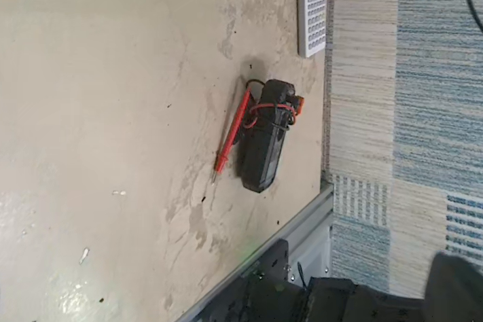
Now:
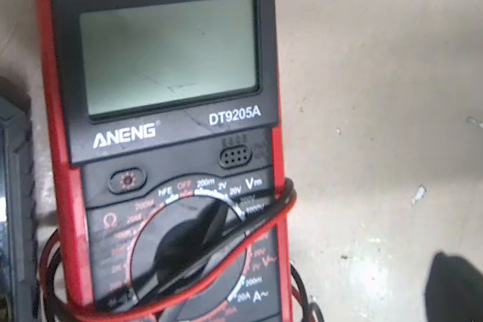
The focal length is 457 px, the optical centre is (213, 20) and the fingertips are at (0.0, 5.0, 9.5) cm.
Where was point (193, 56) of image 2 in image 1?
out of view
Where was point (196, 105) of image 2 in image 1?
out of view
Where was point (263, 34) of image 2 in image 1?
out of view
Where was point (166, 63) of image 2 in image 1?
out of view
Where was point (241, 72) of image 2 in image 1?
out of view
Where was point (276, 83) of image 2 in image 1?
out of view
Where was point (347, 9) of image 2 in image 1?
[26, 143]
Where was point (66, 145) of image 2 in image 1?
out of view
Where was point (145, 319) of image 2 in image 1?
out of view
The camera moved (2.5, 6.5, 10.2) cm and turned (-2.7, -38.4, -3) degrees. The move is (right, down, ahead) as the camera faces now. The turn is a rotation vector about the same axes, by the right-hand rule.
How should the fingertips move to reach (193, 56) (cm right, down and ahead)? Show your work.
In image 1: out of view, so can't triangulate
Depth ≈ 15.9 cm
Right of the camera = (x - centre x) × depth / focal length = (193 - 213) × 15.9 / 457 = -0.7 cm
Down from the camera = (y - centre y) × depth / focal length = (56 - 20) × 15.9 / 457 = 1.3 cm
From the fingertips = (right, down, depth) - fingertips = (-0.7, 1.3, 15.9) - (0.0, 5.0, 9.5) = (-0.7, -3.7, 6.4) cm
Between the fingers? no
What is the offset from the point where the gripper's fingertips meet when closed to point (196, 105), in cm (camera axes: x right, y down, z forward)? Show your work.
In image 1: out of view, so can't triangulate
Depth ≈ 16.0 cm
Right of the camera ≈ -0.6 cm
Down from the camera ≈ 2.8 cm
From the fingertips = (right, down, depth) - fingertips = (-0.6, 2.8, 16.0) - (0.0, 5.0, 9.5) = (-0.6, -2.2, 6.5) cm
Between the fingers? no
